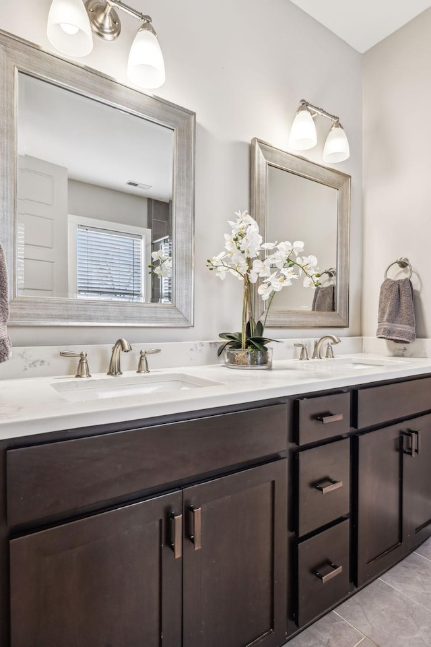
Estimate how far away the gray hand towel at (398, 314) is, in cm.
201.8
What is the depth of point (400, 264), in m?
2.115
